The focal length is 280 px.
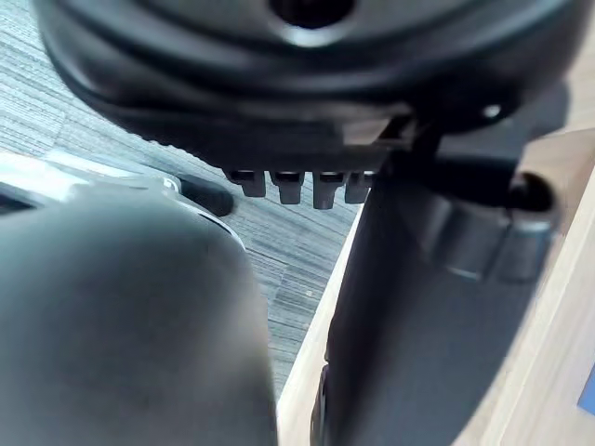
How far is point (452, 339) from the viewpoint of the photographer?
0.05 meters

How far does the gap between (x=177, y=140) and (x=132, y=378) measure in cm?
6.4

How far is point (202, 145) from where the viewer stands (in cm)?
6.0

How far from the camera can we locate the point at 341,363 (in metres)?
0.06

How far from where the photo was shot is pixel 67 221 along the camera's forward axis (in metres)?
0.07

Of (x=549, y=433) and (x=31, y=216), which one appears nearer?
(x=31, y=216)

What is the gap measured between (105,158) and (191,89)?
0.58 meters

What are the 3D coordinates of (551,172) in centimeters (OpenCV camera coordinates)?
(31.3, -8.4, 35.5)

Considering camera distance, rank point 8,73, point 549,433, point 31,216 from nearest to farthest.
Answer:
point 31,216, point 549,433, point 8,73

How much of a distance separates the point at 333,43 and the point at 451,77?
1.8 cm

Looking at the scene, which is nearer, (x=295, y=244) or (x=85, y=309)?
(x=85, y=309)

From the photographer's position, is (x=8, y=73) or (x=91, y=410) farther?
(x=8, y=73)

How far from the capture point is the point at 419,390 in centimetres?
5.3

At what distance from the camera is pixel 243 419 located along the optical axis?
84 millimetres

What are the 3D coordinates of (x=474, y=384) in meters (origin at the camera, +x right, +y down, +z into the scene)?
(0.030, 0.027, 0.050)

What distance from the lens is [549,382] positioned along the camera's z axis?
0.28 m

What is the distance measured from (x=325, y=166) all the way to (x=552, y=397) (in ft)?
1.20

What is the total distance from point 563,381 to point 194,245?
0.38m

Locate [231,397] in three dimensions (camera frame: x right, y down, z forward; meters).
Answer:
(-0.023, 0.048, 0.082)

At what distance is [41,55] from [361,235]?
660mm

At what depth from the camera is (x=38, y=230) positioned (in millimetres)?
67

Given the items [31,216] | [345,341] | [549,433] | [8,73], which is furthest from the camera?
[8,73]

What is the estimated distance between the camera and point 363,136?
5.3 centimetres
